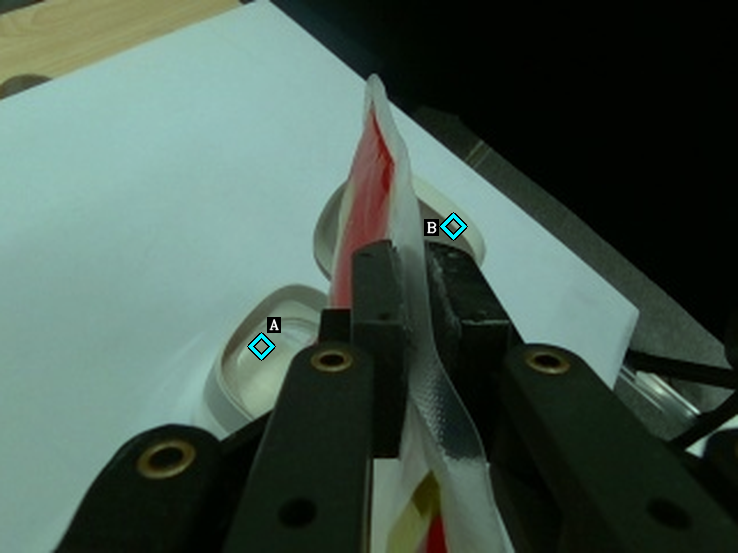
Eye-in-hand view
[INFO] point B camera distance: 20.4 cm
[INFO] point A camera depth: 25.8 cm
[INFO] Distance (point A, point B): 11.9 cm
